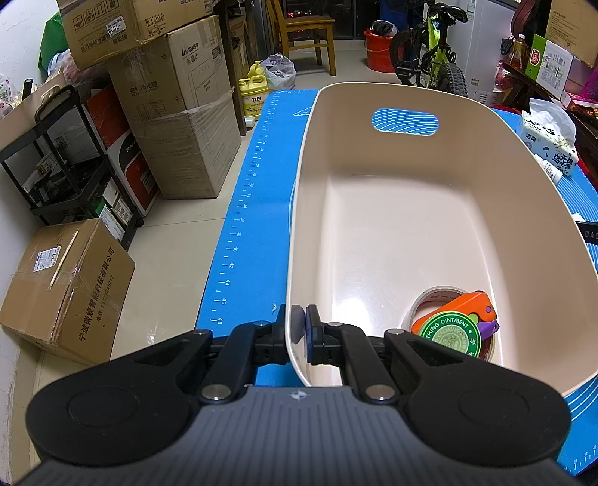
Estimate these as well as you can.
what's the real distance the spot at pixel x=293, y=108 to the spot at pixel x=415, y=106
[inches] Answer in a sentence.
From the spot at pixel x=293, y=108 to the spot at pixel x=415, y=106 it is 10.2 inches.
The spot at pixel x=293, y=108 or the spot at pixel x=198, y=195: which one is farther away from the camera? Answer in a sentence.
Of the pair the spot at pixel x=293, y=108 and the spot at pixel x=198, y=195, the one farther out is the spot at pixel x=198, y=195.
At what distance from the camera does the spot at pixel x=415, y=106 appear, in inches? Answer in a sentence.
The spot at pixel x=415, y=106 sits 10.4 inches from the camera.
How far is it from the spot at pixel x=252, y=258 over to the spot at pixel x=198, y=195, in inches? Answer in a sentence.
Going straight from the spot at pixel x=252, y=258 to the spot at pixel x=198, y=195 covers 32.9 inches.
